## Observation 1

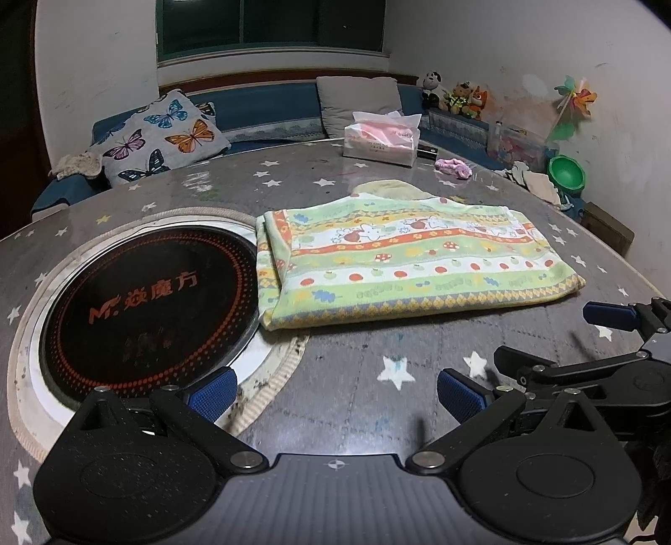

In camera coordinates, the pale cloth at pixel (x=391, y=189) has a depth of 0.369 m.
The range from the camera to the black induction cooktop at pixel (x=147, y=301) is 0.236 m.
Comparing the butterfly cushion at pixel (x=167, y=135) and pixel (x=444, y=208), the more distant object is the butterfly cushion at pixel (x=167, y=135).
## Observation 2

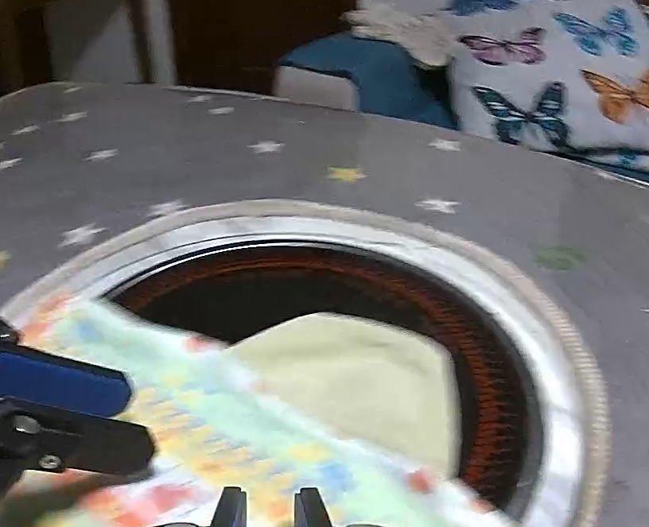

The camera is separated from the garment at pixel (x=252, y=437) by 0.210 m.
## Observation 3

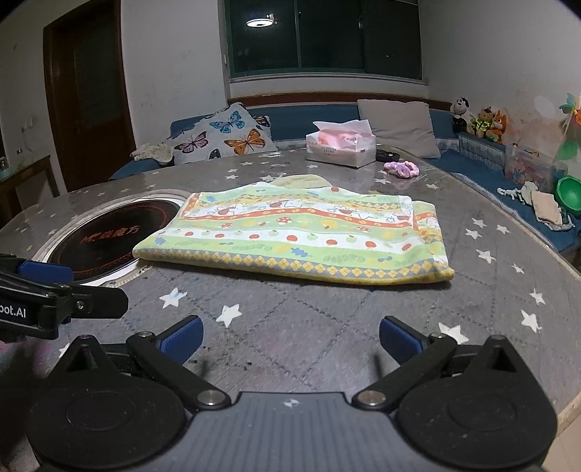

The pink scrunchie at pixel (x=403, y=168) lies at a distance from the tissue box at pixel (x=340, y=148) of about 0.125 m.
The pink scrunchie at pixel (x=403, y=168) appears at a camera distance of 0.442 m.
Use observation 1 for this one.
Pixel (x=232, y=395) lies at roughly 0.134 m from the camera.
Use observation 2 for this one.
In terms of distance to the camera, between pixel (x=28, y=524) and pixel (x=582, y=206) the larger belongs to pixel (x=582, y=206).
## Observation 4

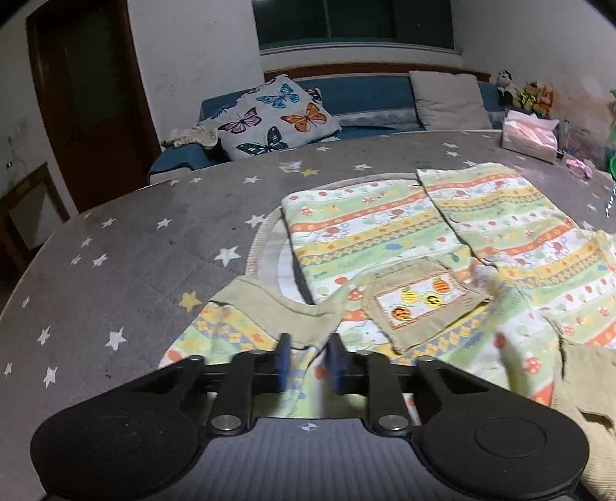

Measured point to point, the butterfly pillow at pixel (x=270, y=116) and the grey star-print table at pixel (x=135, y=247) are 1.283 m apart.
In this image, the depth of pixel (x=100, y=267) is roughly 0.281 m.
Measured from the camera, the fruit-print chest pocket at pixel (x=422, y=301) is 0.195 m away.
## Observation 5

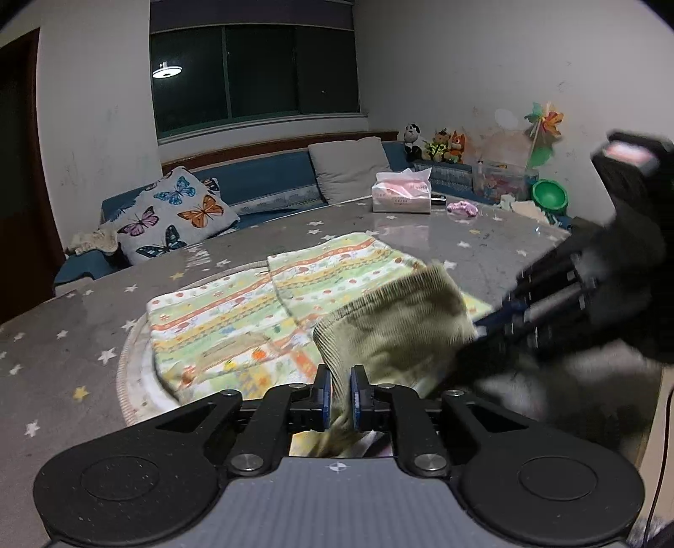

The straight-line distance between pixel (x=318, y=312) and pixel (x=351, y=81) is 3.376 m.
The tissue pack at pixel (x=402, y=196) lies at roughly 0.606 m from the camera.
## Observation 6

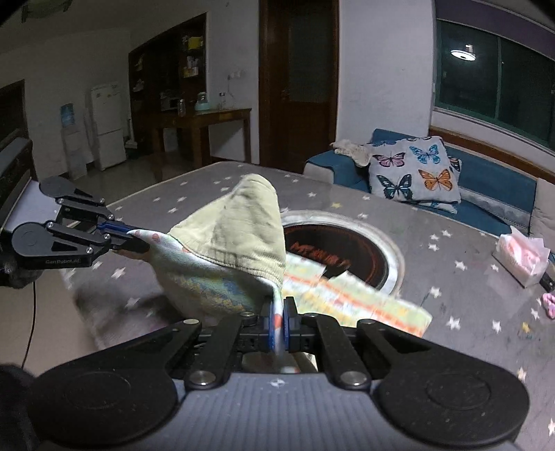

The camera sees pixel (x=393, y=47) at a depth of 1.460 m.
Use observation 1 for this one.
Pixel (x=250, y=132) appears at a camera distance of 1.620 m.
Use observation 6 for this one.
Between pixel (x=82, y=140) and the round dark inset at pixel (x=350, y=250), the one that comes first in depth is the round dark inset at pixel (x=350, y=250).
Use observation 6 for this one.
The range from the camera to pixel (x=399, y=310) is 0.311 m.
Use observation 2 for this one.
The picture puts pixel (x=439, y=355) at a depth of 0.268 m.
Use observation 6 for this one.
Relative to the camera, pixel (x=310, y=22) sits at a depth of 1.824 m.
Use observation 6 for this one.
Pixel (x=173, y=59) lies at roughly 3.082 m from the camera.
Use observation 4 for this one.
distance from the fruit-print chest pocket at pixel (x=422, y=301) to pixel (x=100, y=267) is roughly 0.351 m
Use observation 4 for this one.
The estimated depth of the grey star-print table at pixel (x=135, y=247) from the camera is 0.301 m.
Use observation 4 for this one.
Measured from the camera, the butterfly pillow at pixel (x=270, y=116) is 1.325 m away.
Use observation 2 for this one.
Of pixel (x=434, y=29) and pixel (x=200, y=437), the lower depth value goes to pixel (x=200, y=437).
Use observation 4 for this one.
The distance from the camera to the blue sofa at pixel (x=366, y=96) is 1.614 m.
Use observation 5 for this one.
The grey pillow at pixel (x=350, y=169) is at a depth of 2.046 m.
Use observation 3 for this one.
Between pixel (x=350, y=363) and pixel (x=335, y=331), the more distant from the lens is pixel (x=335, y=331).
